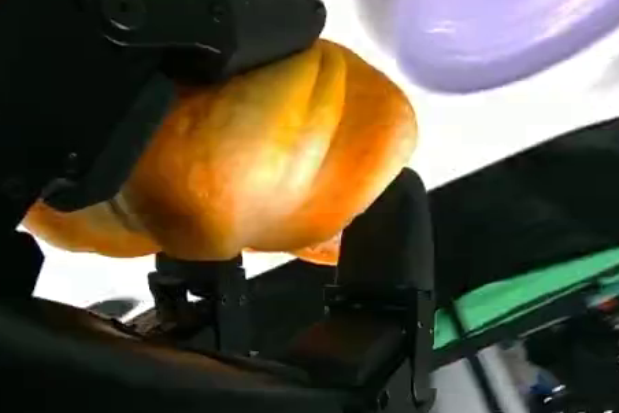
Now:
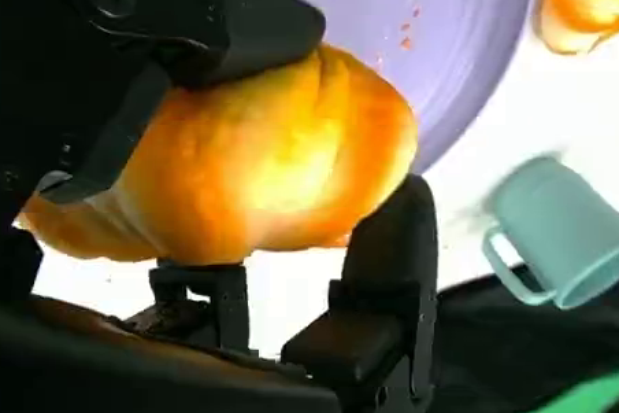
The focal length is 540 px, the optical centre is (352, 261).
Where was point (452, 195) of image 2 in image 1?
[618, 42]
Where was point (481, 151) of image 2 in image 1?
out of view
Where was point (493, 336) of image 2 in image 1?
[593, 174]
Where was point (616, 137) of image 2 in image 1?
out of view
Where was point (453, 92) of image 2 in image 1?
out of view
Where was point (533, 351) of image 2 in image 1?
out of view
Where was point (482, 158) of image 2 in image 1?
out of view
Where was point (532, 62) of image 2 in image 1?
out of view
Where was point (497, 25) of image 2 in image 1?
out of view
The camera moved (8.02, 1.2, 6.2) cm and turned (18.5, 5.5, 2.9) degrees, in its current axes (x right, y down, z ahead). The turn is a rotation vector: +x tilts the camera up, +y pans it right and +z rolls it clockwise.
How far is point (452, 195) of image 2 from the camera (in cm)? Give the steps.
Match in image 1: (618, 42)
Lens distortion: small
Without the rotation = (618, 42) rotated by (-18.5, -5.5, -2.9) degrees = (534, 222)
Disparity in x = 534 - 452 = 82 px
Pixels from centre = 534 - 352 = 182 px
Depth = (focal length * move right - pixels from centre * move ahead) / disparity = (540 * 8.02 - 182 * 6.2) / 82 = (4330.8 - 1128.4) / 82 = 3202.4 / 82 = 39.1 cm
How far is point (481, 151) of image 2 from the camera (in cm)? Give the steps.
Match in image 1: out of view, so can't triangulate
Depth by eye ~ 35.4 cm
